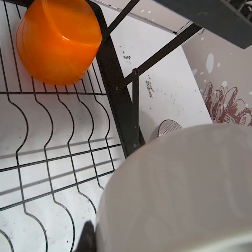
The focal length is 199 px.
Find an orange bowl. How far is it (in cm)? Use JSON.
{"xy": [60, 39], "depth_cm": 24.1}
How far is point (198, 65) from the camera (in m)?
0.760
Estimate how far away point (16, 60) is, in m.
0.290
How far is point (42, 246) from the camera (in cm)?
23.0
